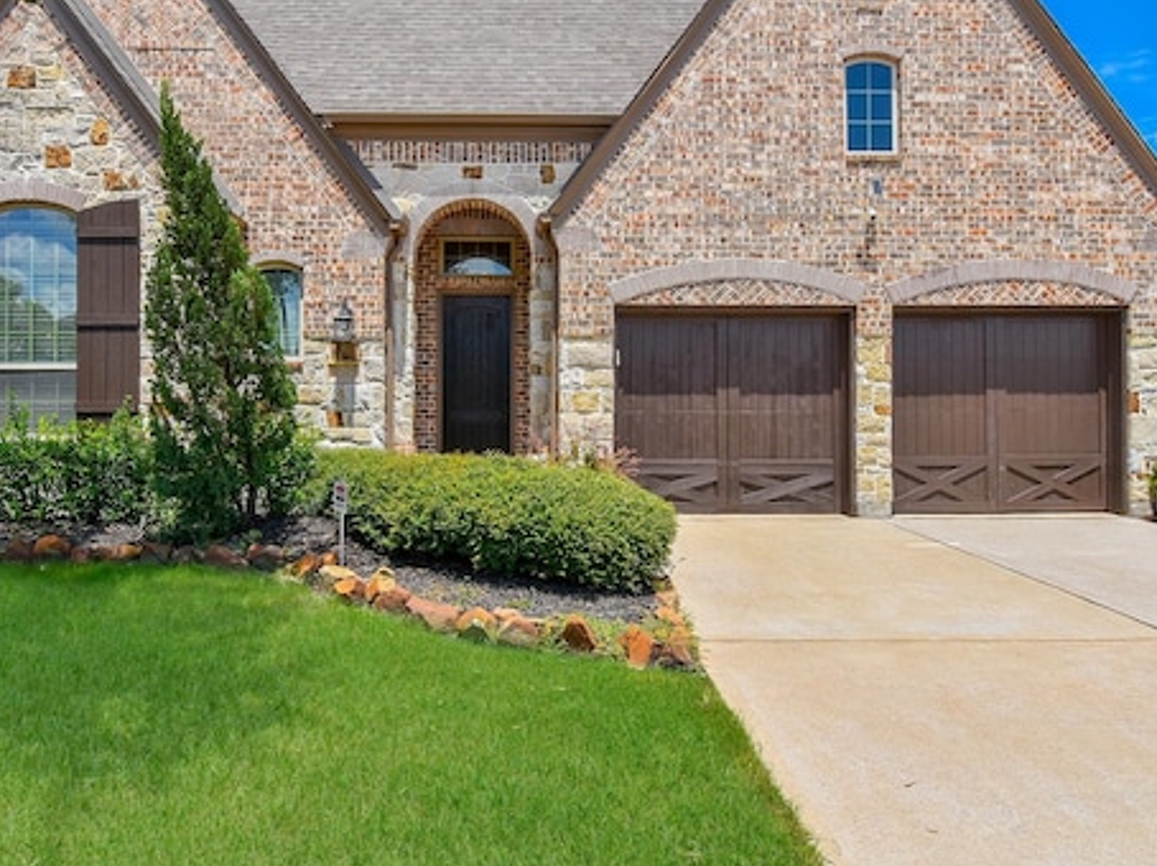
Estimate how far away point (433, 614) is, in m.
4.967
